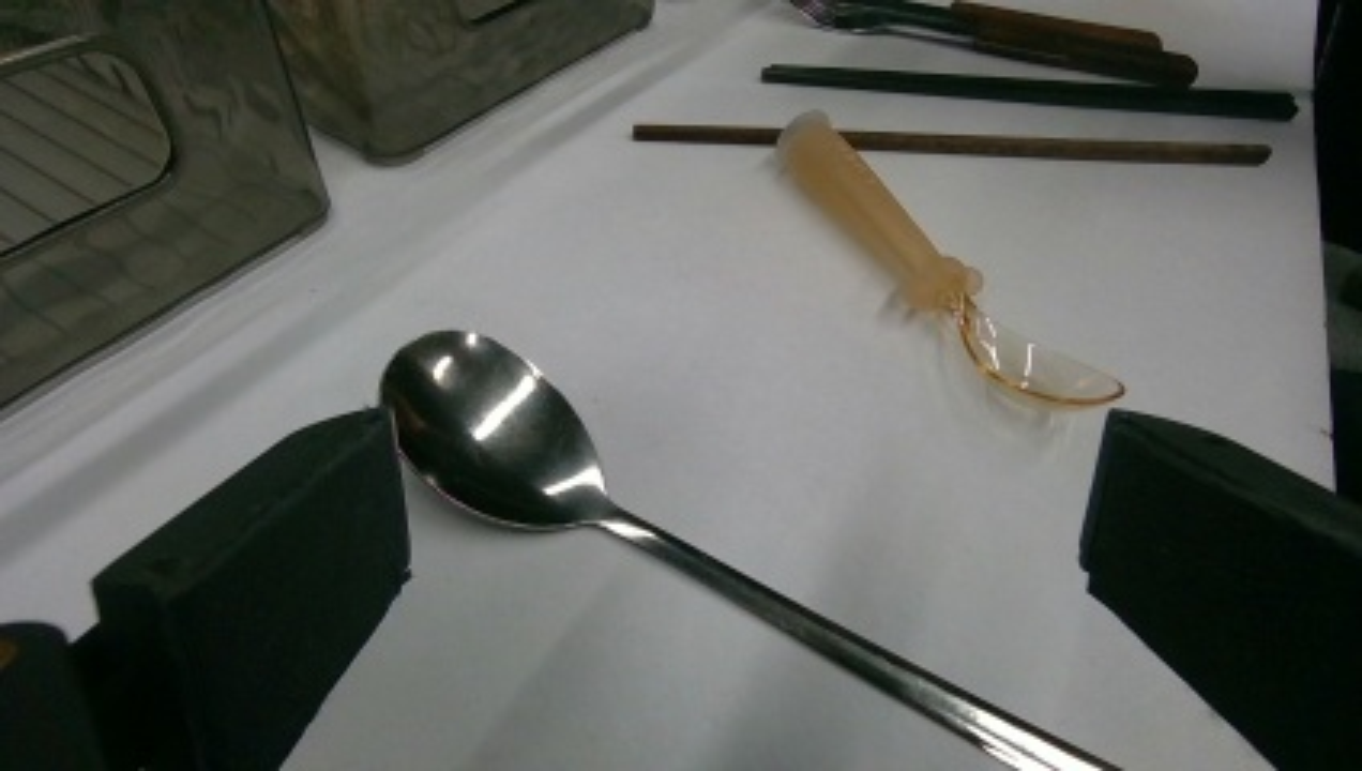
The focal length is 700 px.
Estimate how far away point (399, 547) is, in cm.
8.3
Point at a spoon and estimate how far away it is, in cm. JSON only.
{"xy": [1048, 377], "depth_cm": 18.9}
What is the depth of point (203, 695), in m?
0.053
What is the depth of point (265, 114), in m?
0.165
